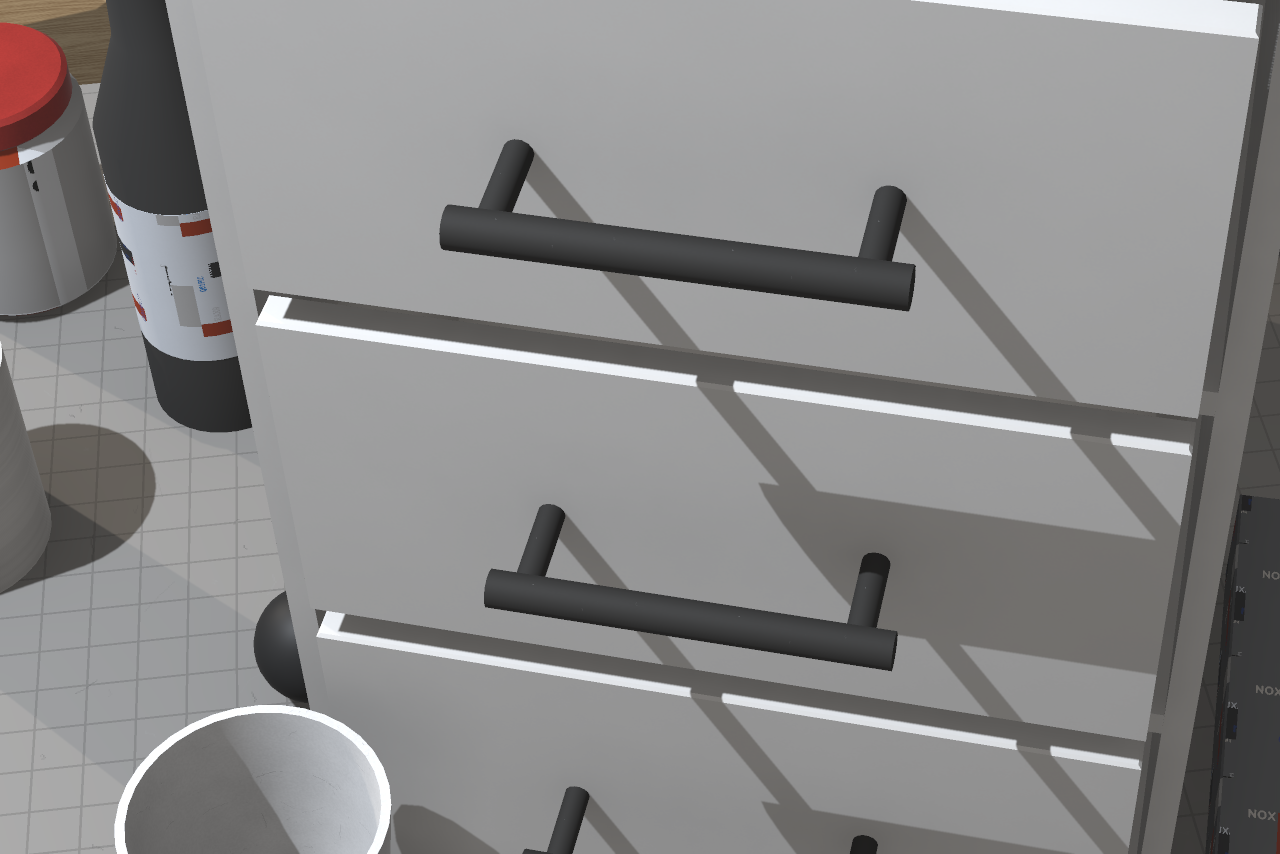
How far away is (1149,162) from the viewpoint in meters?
0.616

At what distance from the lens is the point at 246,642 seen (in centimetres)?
98.9

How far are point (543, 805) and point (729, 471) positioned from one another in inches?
7.14

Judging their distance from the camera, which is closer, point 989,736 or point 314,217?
point 314,217

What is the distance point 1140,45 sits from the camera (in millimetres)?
593

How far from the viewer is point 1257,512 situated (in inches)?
37.64

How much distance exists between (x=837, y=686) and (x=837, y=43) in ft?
0.769

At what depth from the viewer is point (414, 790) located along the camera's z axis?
869 mm

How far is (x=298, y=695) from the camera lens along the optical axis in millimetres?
948

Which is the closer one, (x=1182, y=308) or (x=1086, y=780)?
(x=1182, y=308)

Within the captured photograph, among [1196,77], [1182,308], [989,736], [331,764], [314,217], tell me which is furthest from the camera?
[331,764]

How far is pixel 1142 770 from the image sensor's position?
923 millimetres

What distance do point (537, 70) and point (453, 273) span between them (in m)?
0.076

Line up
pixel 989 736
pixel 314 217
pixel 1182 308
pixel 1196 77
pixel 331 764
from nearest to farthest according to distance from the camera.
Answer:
pixel 1196 77, pixel 1182 308, pixel 314 217, pixel 989 736, pixel 331 764

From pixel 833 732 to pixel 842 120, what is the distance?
0.234 metres

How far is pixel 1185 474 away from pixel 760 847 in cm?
22.6

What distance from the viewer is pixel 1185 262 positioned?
0.635 m

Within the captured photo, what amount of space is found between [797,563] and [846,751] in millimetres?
83

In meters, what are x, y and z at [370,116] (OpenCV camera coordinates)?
(-0.066, -0.077, 0.662)

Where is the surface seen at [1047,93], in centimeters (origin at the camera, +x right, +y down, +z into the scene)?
(9.2, -7.6, 60.8)

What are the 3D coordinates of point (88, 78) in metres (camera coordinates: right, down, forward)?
(-0.465, -0.294, 2.262)

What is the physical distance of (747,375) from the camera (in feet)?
2.311

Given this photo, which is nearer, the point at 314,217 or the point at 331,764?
the point at 314,217
